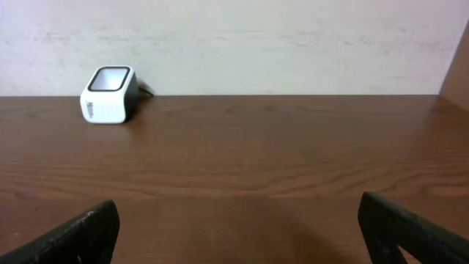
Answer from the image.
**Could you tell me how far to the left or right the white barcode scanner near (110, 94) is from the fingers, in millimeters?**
left: 240

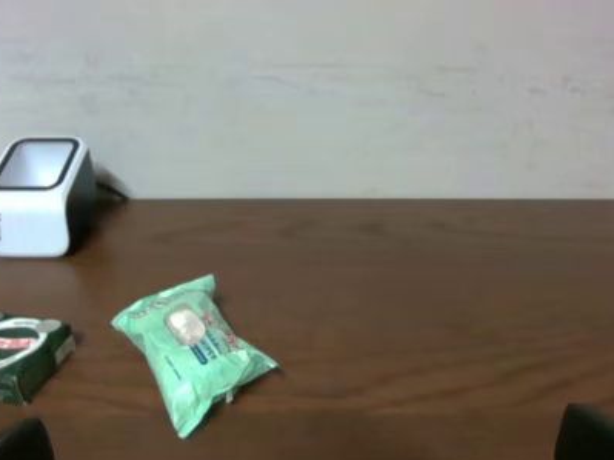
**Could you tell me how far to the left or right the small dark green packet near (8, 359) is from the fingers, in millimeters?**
left: 186

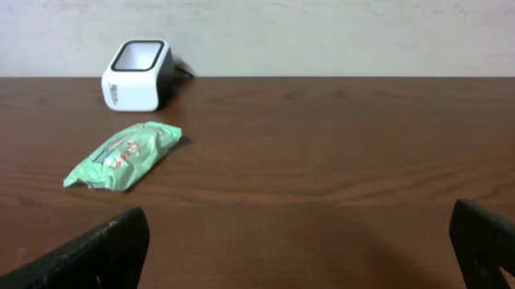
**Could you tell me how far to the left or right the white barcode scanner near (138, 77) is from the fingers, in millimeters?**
left: 240

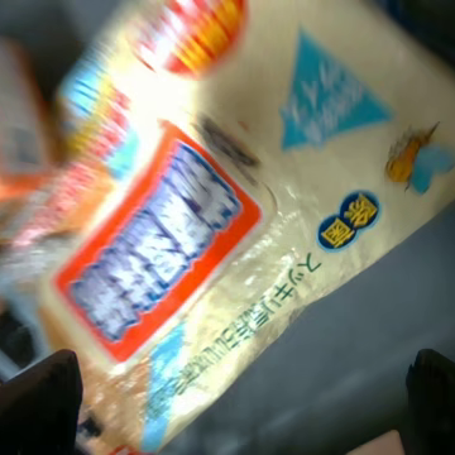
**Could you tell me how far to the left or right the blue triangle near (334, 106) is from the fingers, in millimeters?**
right: 26

